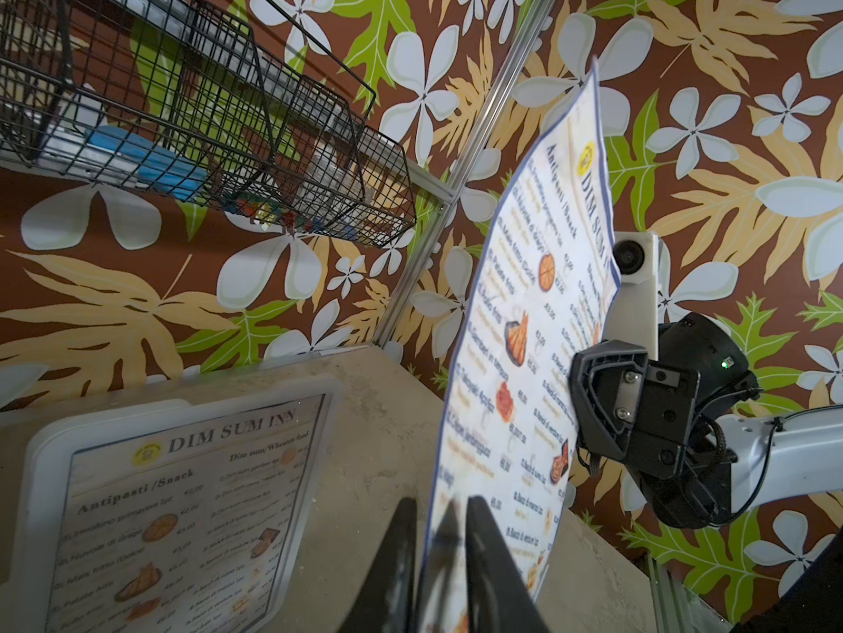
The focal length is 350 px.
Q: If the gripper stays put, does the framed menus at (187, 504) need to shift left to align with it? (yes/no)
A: no
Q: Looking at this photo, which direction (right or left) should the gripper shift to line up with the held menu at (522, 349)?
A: right
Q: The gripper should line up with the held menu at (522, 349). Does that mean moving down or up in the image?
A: up
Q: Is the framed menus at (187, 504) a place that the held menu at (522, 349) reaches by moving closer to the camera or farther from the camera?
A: farther
